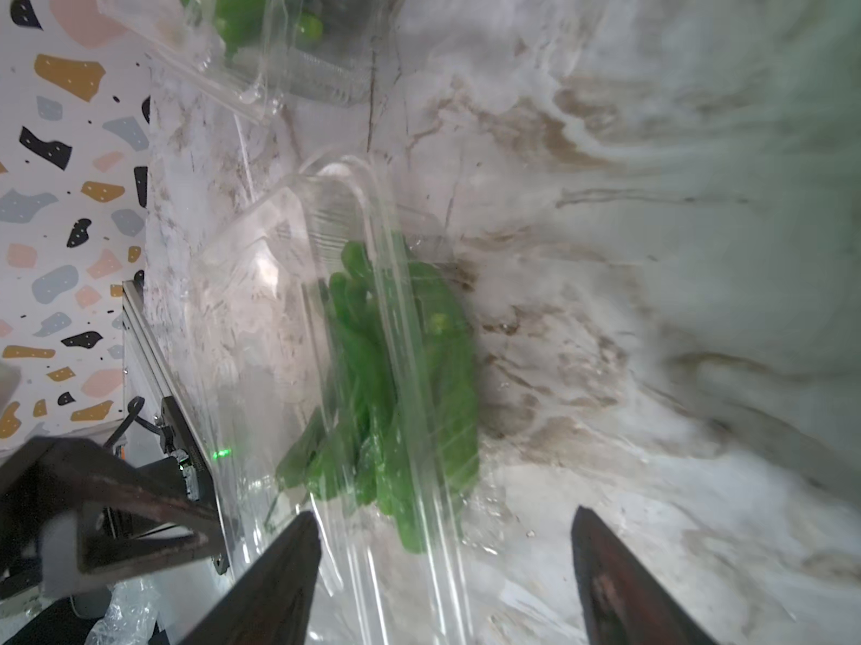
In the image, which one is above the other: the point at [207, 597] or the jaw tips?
the jaw tips

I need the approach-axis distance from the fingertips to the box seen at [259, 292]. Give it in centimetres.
about 19.3 centimetres

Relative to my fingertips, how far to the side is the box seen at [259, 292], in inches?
left: 5.7 inches

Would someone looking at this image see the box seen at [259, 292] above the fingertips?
yes

